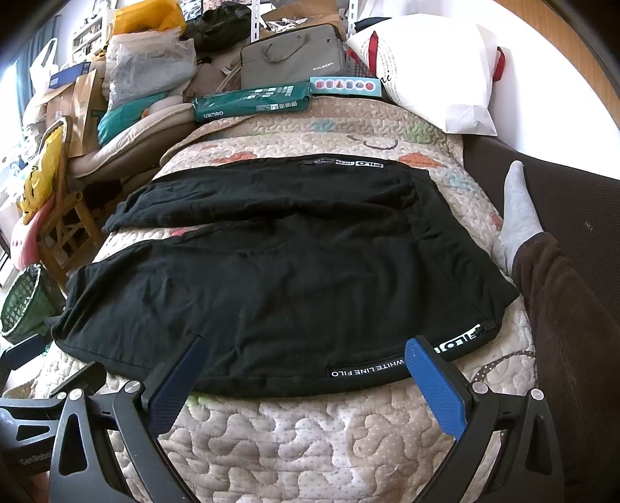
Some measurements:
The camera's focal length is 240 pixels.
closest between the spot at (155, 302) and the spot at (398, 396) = the spot at (398, 396)
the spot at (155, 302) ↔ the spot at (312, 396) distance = 16.7 cm
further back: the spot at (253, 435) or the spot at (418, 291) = the spot at (418, 291)
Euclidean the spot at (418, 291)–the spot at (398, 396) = 9.9 cm
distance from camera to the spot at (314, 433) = 13.0 cm
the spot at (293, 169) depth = 35.3 cm
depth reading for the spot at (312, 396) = 15.2 cm
